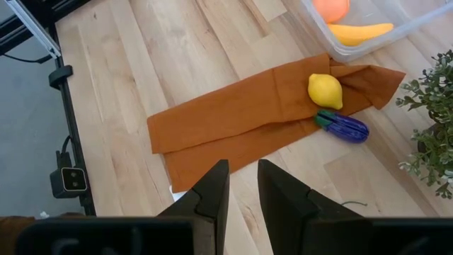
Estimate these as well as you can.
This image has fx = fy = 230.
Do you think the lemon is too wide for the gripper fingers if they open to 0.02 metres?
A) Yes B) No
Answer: A
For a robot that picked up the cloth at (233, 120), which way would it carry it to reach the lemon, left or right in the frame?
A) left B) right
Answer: B
